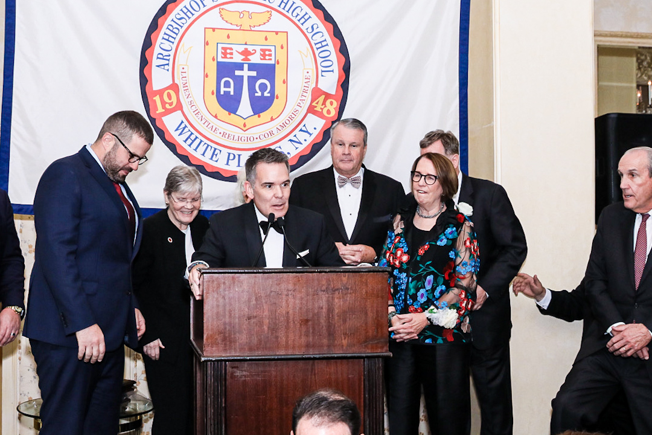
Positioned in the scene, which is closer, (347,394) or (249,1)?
(347,394)

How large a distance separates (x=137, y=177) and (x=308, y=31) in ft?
3.77

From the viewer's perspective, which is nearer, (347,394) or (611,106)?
(347,394)

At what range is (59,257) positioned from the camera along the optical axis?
3.27 m

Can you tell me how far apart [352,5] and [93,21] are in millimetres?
1318

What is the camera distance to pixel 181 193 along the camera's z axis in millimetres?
3930

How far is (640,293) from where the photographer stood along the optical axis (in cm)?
387

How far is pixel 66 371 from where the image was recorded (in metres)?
3.34

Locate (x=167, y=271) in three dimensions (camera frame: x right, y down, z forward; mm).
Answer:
(-737, 251, 4016)

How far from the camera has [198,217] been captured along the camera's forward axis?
4.19 meters

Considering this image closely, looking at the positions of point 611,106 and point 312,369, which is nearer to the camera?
point 312,369

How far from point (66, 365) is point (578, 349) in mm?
2649

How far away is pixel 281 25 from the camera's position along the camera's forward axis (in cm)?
445

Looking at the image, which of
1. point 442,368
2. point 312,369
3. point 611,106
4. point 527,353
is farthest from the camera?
point 611,106

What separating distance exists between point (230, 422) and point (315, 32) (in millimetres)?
2277

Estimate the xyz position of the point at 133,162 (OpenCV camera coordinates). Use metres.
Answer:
(-0.77, -0.22, 3.43)

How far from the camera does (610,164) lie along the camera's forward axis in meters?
5.13

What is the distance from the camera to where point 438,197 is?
3733 millimetres

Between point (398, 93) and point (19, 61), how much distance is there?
1.90 m

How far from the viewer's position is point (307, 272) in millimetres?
2944

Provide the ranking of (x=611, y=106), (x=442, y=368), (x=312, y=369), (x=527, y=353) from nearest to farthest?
(x=312, y=369) → (x=442, y=368) → (x=527, y=353) → (x=611, y=106)

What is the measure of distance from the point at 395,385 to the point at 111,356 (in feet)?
4.10

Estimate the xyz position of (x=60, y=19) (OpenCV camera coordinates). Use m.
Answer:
(-1.28, -0.95, 4.13)
